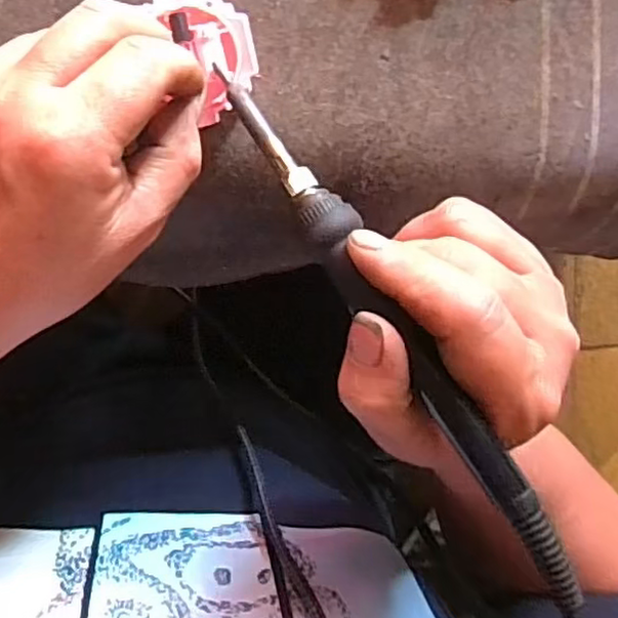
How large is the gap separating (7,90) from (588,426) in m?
1.17

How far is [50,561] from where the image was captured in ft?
1.01

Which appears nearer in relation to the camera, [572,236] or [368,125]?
[368,125]

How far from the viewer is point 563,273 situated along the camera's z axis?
3.639ft

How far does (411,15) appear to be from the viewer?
281mm

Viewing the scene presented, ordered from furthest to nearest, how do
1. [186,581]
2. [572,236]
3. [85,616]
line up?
1. [572,236]
2. [186,581]
3. [85,616]

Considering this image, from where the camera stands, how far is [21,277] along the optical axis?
0.708ft

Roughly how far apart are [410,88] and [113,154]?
0.14 m

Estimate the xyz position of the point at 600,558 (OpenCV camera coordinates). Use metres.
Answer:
(0.136, 0.115, 0.352)

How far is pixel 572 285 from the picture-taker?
111.1 cm

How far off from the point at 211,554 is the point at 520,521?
16.4 centimetres

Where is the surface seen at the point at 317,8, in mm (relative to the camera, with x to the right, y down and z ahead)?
(3, -127, 271)

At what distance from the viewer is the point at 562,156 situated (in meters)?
0.31

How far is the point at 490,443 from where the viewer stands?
221 millimetres

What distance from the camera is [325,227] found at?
22.8 cm

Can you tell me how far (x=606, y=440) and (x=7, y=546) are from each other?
1.08m

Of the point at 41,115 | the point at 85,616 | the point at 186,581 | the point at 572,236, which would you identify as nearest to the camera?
the point at 41,115

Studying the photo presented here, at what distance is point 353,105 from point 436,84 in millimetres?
38

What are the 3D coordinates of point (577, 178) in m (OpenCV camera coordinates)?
(0.124, -0.062, 0.321)

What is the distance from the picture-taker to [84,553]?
0.32m

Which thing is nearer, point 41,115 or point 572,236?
point 41,115

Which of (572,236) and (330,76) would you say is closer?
(330,76)
